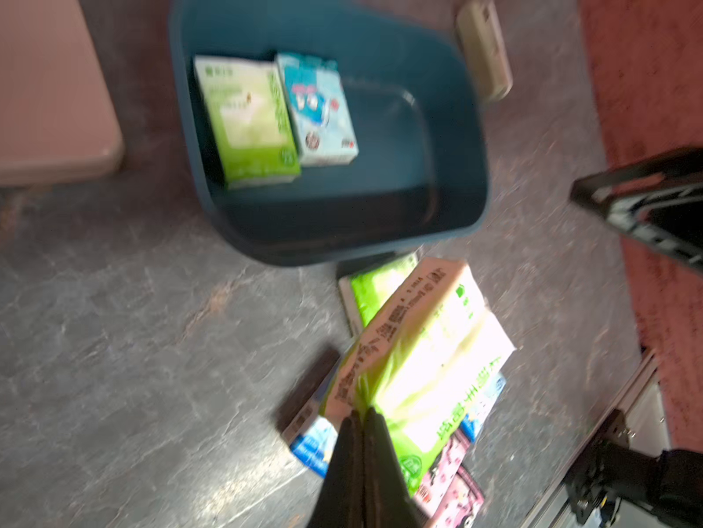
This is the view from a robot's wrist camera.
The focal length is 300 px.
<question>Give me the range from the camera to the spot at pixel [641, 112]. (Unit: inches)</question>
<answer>About 21.4 in</answer>
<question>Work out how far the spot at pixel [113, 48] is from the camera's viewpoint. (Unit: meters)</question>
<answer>About 0.193 m</answer>
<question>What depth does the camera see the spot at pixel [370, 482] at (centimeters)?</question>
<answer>About 6.7 cm</answer>
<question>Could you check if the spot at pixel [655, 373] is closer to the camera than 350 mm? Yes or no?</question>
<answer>No</answer>
